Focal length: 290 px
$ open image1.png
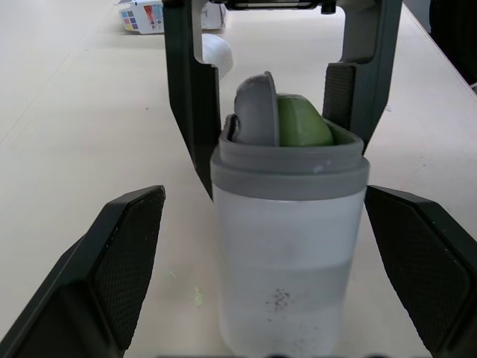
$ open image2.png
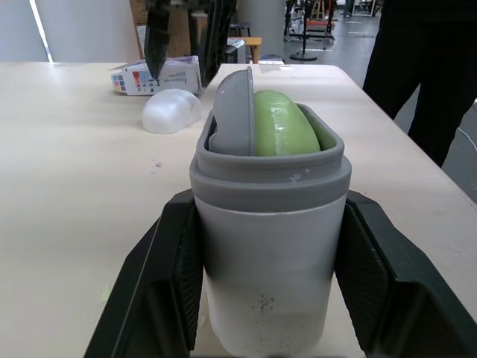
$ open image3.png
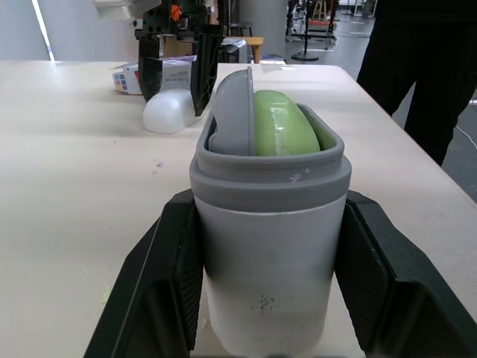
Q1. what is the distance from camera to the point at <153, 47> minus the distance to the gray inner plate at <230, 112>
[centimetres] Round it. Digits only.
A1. 21

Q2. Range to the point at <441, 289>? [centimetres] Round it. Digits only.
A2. 6

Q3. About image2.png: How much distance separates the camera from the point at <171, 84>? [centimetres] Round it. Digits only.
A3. 37

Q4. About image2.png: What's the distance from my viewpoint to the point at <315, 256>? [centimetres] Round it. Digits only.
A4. 7

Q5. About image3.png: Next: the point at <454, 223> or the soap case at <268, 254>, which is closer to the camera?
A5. soap case at <268, 254>

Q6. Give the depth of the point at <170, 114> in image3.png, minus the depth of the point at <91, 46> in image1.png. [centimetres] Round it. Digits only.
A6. -6

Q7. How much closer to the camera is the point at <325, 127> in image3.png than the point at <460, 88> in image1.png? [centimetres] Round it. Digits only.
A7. 18

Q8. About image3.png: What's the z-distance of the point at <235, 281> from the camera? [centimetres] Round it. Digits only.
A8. 8

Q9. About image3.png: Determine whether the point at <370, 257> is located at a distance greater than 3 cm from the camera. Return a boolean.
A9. true

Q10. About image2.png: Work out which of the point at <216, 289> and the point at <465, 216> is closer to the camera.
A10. point at <216, 289>

